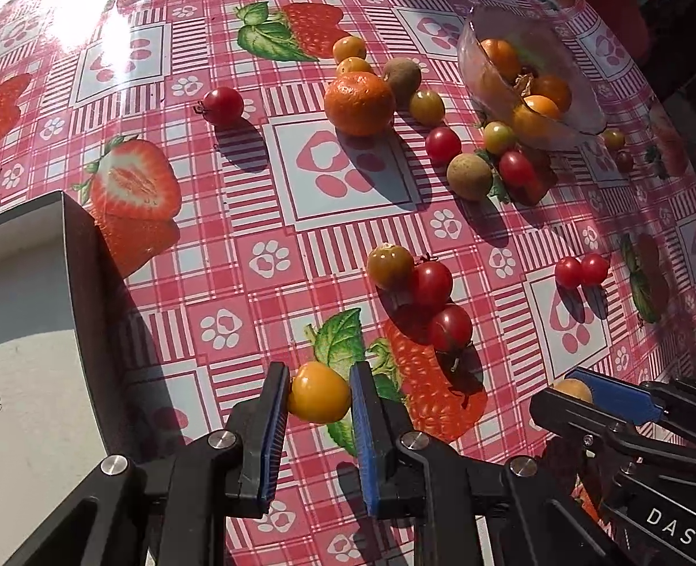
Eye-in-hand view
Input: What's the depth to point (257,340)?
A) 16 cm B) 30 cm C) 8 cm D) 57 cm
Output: A)
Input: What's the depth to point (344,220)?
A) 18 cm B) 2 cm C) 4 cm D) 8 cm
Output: A)
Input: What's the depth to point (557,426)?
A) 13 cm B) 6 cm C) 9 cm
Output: A)
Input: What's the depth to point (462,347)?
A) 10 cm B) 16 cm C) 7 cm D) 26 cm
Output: B)
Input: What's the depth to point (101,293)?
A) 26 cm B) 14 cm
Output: B)
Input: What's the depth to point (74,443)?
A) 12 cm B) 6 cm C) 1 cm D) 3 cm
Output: A)
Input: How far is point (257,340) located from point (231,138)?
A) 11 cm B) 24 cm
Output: A)
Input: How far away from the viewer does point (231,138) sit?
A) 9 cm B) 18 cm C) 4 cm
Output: B)
